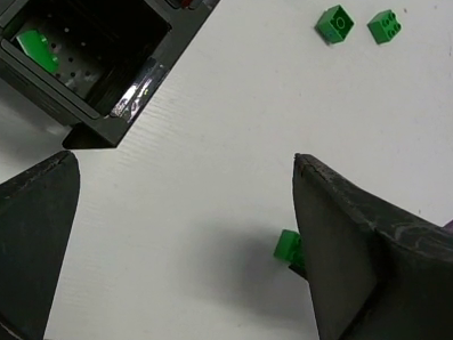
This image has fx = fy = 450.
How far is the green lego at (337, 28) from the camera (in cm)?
54.5
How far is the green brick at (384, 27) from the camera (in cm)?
57.4
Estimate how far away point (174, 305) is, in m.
0.42
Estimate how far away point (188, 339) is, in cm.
42.3
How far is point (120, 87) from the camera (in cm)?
29.3
